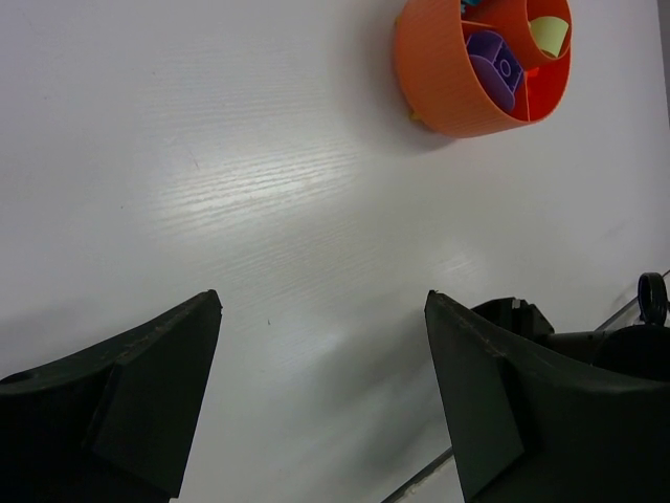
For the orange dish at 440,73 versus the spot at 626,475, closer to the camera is the spot at 626,475.
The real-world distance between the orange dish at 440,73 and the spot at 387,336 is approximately 23.1 cm.
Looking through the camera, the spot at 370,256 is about 37.2 cm away.
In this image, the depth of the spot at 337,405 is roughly 35.7 cm.
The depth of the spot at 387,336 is 38.5 cm.
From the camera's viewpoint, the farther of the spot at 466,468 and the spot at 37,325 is the spot at 37,325.
